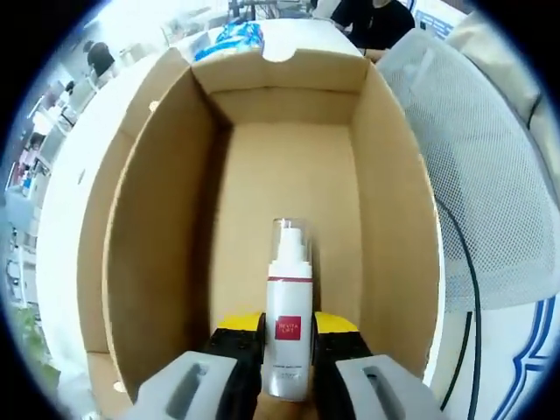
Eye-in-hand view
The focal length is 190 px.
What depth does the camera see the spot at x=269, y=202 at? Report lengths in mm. 157 millimetres
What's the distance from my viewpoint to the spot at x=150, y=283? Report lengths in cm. 9 centimetres
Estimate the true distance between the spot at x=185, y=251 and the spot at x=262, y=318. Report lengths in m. 0.08 metres
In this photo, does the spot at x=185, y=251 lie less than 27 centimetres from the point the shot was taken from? Yes
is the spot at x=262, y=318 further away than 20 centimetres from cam No
